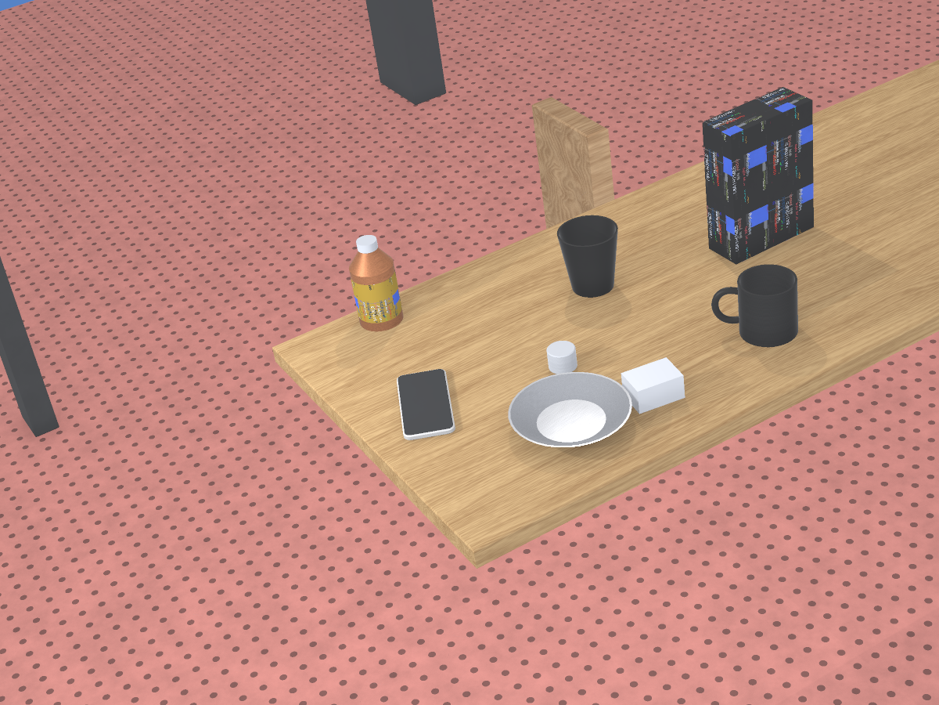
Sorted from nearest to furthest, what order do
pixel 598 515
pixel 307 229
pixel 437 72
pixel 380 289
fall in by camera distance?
pixel 380 289 → pixel 598 515 → pixel 307 229 → pixel 437 72

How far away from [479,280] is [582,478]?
515 mm

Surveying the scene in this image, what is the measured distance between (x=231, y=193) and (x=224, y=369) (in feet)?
3.057

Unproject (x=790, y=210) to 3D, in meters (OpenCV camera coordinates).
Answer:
(0.482, -0.213, 2.401)

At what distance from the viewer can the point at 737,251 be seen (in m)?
2.376

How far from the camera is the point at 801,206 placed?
241.0 centimetres

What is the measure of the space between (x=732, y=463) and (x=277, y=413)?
1098 mm

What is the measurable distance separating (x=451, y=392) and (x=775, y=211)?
0.575m

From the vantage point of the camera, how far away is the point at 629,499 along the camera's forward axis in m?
3.413

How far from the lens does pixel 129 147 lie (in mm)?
5144

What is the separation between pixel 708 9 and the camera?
5.437 m

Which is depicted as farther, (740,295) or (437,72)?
(437,72)

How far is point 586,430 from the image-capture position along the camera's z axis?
82.71 inches

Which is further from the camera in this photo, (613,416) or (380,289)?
(380,289)

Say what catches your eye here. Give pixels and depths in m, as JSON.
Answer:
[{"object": "phone", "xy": [425, 404], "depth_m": 2.187}, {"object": "cylinder", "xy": [562, 357], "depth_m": 2.199}]

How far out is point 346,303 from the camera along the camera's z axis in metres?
4.203

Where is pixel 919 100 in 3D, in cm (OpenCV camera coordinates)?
(76.8, -43.0, 273.6)

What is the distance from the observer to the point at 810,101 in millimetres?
2323
